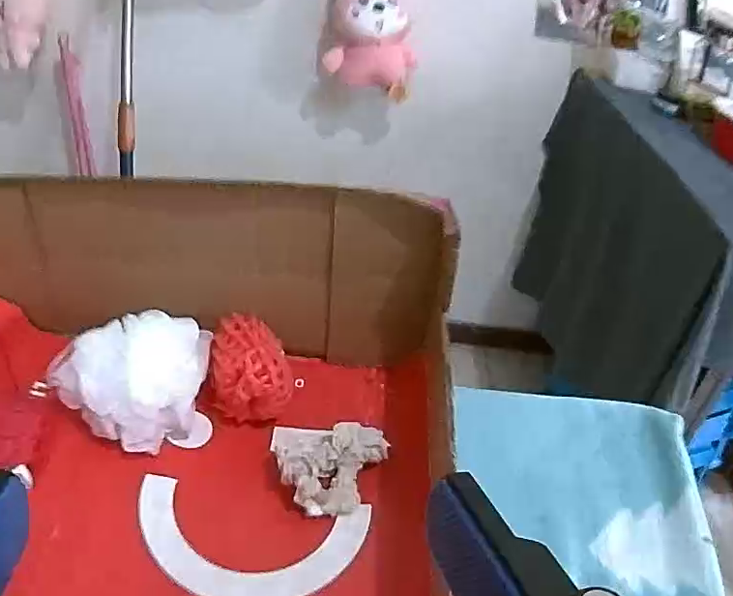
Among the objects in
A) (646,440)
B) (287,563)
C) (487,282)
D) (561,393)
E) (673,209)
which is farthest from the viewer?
(487,282)

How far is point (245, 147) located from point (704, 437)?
3.828ft

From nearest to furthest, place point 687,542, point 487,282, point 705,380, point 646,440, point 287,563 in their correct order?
point 287,563 < point 687,542 < point 646,440 < point 705,380 < point 487,282

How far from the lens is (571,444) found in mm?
404

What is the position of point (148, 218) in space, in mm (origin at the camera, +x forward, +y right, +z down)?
(370, -141, -54)

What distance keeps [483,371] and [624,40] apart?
0.873 metres

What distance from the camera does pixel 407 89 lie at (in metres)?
1.162

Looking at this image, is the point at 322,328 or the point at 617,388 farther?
the point at 617,388

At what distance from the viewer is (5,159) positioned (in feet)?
4.254

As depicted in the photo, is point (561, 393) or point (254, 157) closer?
point (561, 393)

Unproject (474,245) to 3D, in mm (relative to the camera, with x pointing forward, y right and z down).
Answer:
(1422, 262, -126)

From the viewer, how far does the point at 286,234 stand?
37.7cm

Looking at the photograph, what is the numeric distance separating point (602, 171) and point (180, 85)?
0.879 m

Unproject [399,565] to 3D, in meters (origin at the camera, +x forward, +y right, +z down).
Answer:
(0.306, 0.024, 0.145)

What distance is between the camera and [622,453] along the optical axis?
401 millimetres

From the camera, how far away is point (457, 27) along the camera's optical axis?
3.671 ft

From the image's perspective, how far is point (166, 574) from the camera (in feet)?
0.945

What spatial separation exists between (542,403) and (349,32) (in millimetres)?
854

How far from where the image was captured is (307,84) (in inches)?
47.30

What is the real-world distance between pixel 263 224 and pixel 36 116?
1184 mm

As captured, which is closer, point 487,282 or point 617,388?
point 617,388

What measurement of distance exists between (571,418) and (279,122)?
3.306 ft

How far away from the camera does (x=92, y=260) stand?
15.37 inches
